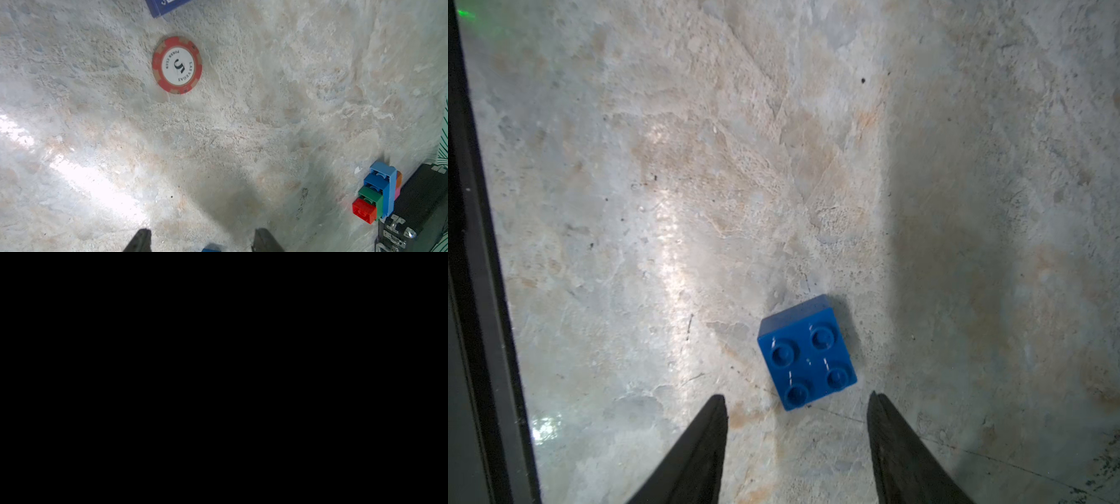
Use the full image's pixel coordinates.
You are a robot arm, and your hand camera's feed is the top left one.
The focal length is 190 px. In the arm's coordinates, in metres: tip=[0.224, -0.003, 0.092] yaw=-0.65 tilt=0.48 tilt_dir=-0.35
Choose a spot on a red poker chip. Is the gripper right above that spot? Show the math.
Red poker chip: pixel (177, 64)
Going straight down, the gripper lands at: (157, 157)
Error right in the picture ≈ 0.020 m
Error up in the picture ≈ 0.072 m
Picture right, in the arm's axes = (cos(yaw), sin(yaw)) = (cos(-0.65), sin(-0.65)) = (0.796, -0.605)
Picture up, in the arm's axes = (-sin(yaw), cos(yaw)) = (0.605, 0.796)
Move = error right × picture right + error up × picture up = 0.020 × (0.796, -0.605) + 0.072 × (0.605, 0.796) = (0.059, 0.045) m
Target = tip + move = (0.224, -0.003) + (0.059, 0.045) = (0.283, 0.042) m
Length of the move = √(0.059² + 0.045²) = 0.074 m
Lined up (within 0.02 m)? 0.074 ≥ 0.02, so no
